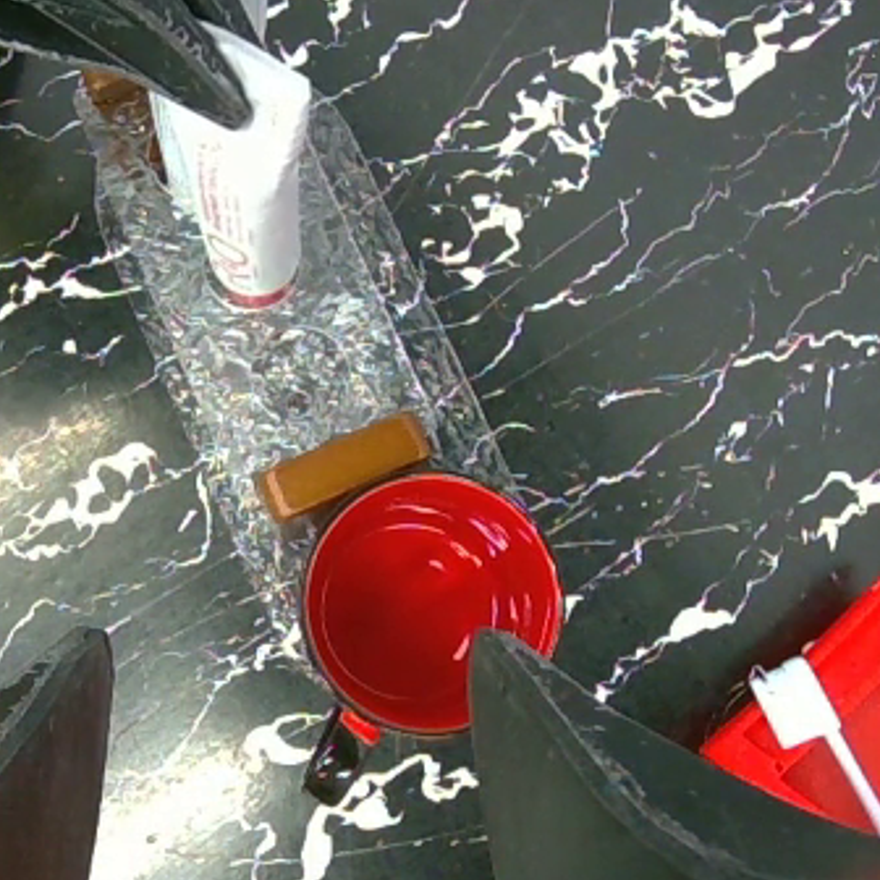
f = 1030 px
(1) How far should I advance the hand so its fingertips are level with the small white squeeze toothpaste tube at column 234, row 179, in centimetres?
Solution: 16.9 centimetres
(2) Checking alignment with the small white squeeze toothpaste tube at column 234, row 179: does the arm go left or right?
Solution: Left
